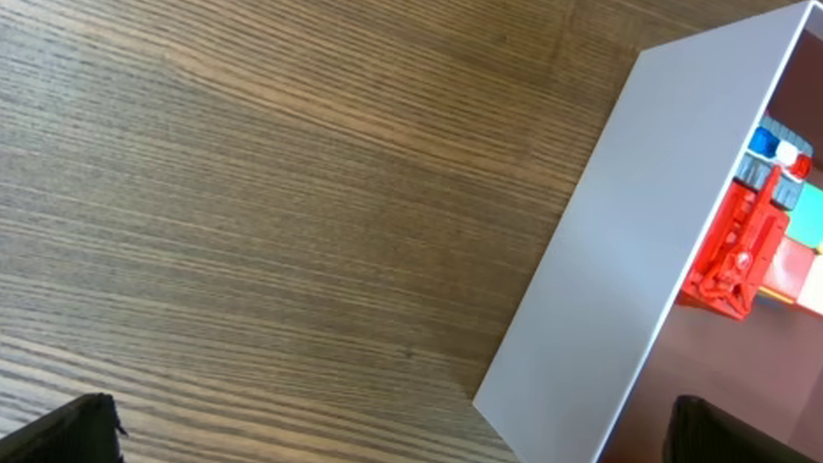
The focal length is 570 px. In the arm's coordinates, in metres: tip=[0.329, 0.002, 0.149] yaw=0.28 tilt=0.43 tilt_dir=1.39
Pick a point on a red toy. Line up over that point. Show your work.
Red toy: at (751, 222)
Spot straight below the gripper: (319, 271)
Error right in the image ≈ 0.157 m
Error up in the image ≈ 0.026 m
Image right, in the arm's axes = (cos(yaw), sin(yaw)) = (cos(0.28), sin(0.28)) = (0.961, 0.276)
Image up, in the arm's axes = (-sin(yaw), cos(yaw)) = (-0.276, 0.961)
Move = error right · image right + error up · image up = 0.157 · (0.961, 0.276) + 0.026 · (-0.276, 0.961) = (0.144, 0.068) m
Goal = tip + move = (0.329, 0.002) + (0.144, 0.068) = (0.473, 0.070) m
Distance to move = √(0.144² + 0.068²) = 0.159 m
Lined up before the move (within 0.02 m)? 0.159 ≥ 0.02, so no
